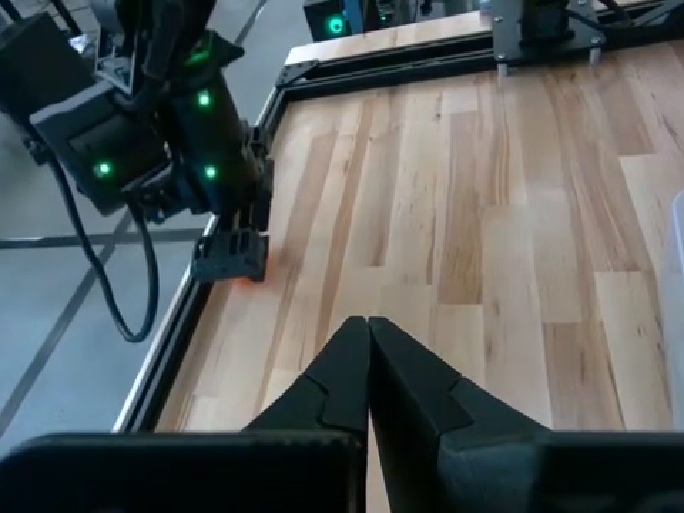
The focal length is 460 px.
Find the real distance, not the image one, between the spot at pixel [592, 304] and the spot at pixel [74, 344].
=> Best guess: 5.8 feet.
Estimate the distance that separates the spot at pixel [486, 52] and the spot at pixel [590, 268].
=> I'd say 1.2 feet.
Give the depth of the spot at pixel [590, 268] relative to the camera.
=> Its depth is about 1.3 feet.
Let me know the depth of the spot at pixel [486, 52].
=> Approximately 2.0 feet.
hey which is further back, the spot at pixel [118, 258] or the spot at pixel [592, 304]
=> the spot at pixel [118, 258]
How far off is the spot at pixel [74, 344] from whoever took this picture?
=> Maybe 5.4 feet.
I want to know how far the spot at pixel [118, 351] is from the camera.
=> 5.2 feet or so.
